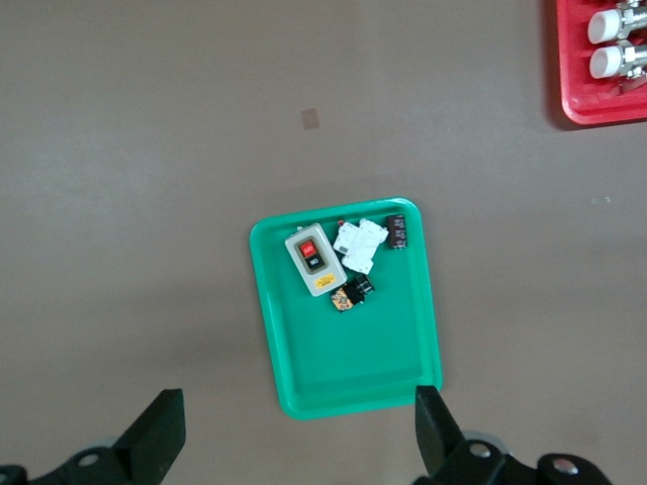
Hit the shallow glossy red plastic tray at x=591, y=101 sideways toward the farthest side edge of the frame. Which way is that, left or right?
Left.

If the goal is to get the shallow glossy red plastic tray at x=591, y=101 farther from the photo's vertical midline, should I tap its left or right side?
Left.

